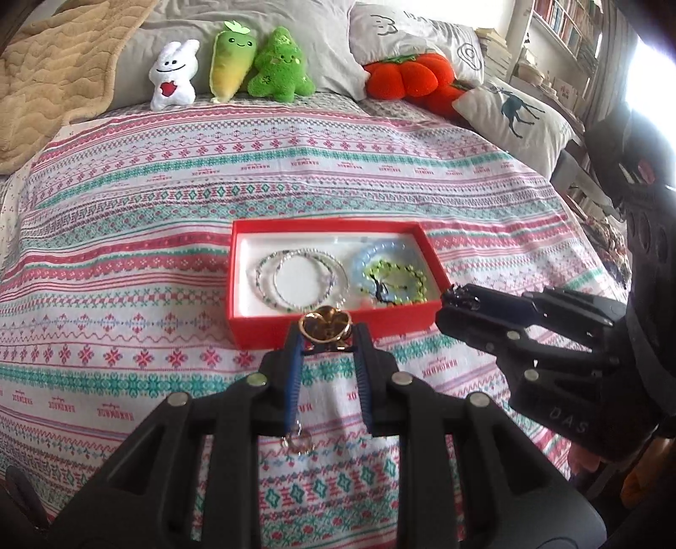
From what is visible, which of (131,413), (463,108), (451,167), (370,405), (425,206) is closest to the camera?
(370,405)

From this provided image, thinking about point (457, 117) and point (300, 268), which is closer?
point (300, 268)

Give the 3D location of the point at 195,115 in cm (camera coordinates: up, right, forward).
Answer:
(25.8, -22.6, 35.0)

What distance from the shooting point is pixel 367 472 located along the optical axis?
0.146 meters

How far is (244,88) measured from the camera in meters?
0.499

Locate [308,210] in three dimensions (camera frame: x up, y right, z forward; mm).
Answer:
(64, -21, 292)

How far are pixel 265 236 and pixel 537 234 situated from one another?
48.2 centimetres

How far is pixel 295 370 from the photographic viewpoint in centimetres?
8.8

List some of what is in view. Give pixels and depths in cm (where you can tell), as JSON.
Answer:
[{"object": "red jewelry box", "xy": [269, 331], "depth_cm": 17.6}, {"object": "pale blue bead bracelet", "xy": [380, 254]}, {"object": "gold flower ornament", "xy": [324, 324], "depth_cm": 12.1}, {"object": "orange pumpkin cushion", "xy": [406, 76], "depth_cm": 62.3}, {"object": "green bead bracelet", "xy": [399, 277]}, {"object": "beige blanket", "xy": [55, 72]}]

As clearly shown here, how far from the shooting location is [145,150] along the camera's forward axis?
0.306 metres

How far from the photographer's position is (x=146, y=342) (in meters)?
0.167

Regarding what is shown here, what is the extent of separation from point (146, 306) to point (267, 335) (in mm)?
113

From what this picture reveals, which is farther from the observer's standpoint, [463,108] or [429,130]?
[463,108]

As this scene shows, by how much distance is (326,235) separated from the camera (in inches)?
9.26

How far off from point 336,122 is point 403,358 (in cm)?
40.6

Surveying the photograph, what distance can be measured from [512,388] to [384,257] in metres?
0.169

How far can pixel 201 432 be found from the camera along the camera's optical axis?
0.061 meters

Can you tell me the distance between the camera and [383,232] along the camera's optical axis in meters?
0.250
